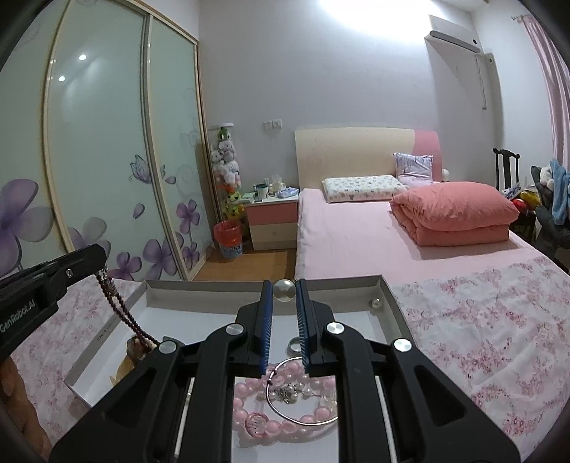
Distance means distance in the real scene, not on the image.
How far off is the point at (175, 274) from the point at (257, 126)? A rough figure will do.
~5 feet
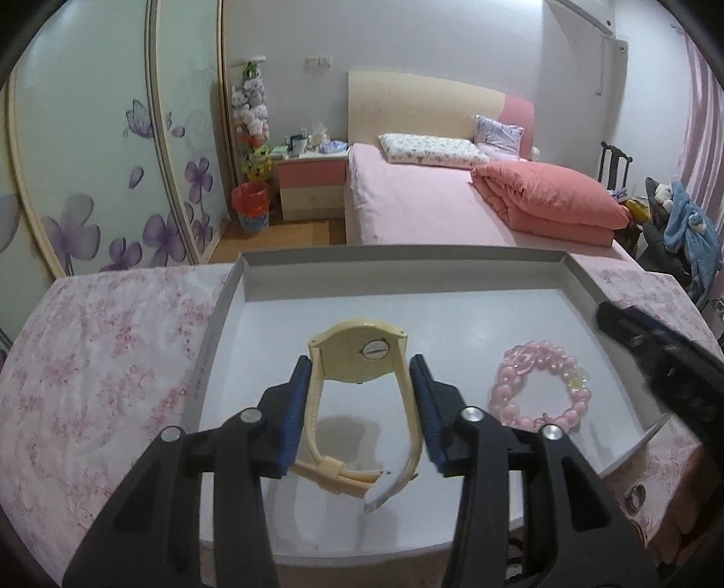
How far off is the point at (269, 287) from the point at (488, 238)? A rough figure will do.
~3 feet
